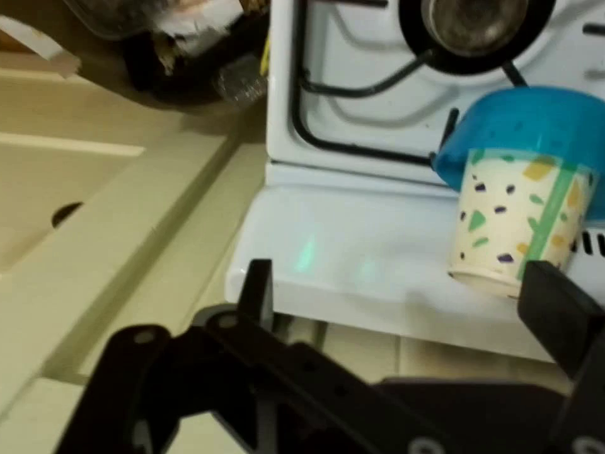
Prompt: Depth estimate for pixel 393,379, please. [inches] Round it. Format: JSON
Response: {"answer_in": 4}

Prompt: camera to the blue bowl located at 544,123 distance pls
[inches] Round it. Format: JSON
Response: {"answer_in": 10}

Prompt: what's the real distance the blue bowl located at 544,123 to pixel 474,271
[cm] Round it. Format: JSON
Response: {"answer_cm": 9}

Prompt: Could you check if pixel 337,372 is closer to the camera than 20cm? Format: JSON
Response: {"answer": true}

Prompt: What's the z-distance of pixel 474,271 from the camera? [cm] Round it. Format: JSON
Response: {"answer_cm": 27}

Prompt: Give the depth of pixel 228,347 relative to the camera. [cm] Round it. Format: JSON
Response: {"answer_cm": 11}

